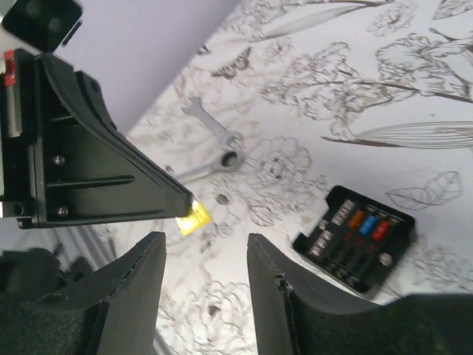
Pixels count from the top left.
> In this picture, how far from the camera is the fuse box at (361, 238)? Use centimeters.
Estimated at 31.6 centimeters.
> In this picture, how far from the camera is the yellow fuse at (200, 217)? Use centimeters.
Estimated at 18.4 centimeters.
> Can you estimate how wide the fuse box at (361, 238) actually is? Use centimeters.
It's about 8.4 centimeters across.
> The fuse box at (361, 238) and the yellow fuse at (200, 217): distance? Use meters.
Roughly 0.204 meters.
